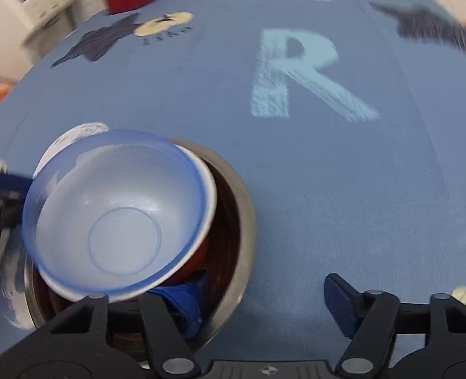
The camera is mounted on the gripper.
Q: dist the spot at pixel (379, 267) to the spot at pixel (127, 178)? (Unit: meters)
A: 0.158
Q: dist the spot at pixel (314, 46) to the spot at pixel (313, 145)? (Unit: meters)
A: 0.182
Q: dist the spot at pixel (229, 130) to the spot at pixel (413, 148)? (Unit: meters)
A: 0.160
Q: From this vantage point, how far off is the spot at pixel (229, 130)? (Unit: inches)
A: 10.5
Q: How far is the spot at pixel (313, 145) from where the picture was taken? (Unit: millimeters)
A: 239
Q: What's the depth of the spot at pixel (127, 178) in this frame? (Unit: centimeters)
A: 16.3
